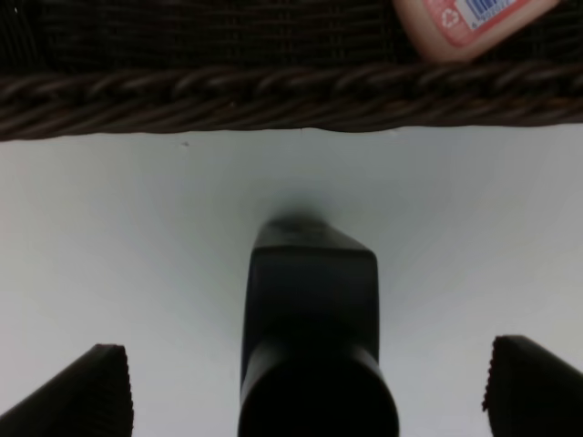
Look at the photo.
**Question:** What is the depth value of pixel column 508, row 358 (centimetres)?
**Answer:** 11.2 cm, roughly.

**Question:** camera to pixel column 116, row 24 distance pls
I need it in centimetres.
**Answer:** Its depth is about 20.6 cm.

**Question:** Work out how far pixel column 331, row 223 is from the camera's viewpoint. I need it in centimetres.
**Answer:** The depth is 22.6 cm.

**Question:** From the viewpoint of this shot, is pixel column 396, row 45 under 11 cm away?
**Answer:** no

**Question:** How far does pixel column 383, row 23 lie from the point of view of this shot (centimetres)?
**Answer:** Somewhere near 21.0 cm.

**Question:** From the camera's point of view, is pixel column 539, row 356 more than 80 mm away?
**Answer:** yes

